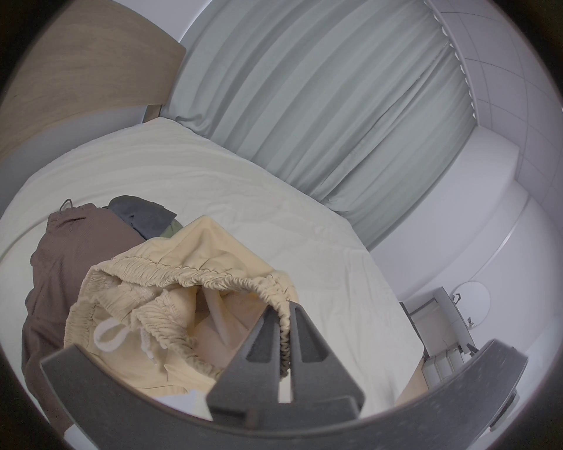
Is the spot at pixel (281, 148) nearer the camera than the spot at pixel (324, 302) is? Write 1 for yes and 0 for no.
0
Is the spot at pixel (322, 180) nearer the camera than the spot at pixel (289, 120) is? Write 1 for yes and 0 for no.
0
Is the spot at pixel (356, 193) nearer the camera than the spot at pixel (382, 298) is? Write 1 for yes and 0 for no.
0
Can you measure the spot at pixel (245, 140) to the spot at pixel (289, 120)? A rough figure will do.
14 in
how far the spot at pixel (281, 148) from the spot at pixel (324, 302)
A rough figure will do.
41 in
